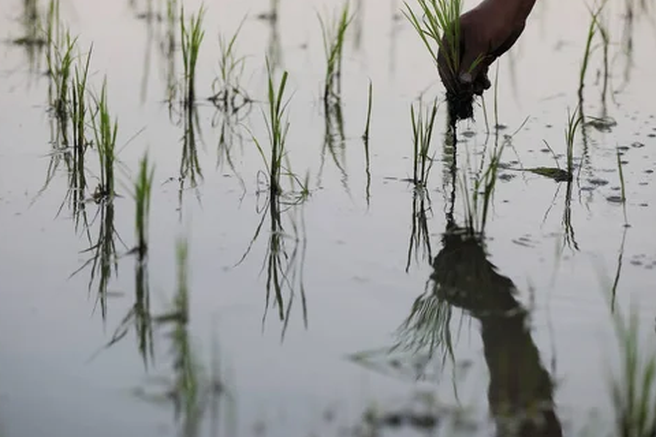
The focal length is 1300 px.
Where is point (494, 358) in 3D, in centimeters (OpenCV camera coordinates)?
(26, 22, 202)

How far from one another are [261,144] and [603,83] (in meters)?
1.15

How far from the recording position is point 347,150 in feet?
10.4

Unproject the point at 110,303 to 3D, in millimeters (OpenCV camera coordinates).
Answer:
(-372, 146, 2208)

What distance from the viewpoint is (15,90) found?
3.66 meters

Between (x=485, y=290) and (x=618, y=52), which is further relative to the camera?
(x=618, y=52)

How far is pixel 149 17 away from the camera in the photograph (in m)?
4.53

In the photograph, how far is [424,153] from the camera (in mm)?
2878

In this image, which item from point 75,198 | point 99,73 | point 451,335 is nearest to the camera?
point 451,335

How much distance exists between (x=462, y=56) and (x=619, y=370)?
133cm

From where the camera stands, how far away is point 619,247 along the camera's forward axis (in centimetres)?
251

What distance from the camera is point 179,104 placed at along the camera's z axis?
3571mm

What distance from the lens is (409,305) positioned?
2237 millimetres

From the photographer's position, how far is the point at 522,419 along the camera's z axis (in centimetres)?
181

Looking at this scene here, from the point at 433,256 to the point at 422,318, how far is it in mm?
325

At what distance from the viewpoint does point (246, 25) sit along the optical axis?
14.3 ft

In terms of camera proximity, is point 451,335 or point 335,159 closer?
point 451,335

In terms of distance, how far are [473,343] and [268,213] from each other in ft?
2.43

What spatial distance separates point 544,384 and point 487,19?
132 centimetres

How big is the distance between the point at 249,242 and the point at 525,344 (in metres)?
0.67

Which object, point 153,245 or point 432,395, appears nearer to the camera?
point 432,395

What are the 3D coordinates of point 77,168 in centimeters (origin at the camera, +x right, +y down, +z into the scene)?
(-57, -11, 296)

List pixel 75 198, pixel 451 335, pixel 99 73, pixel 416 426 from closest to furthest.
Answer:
pixel 416 426 → pixel 451 335 → pixel 75 198 → pixel 99 73
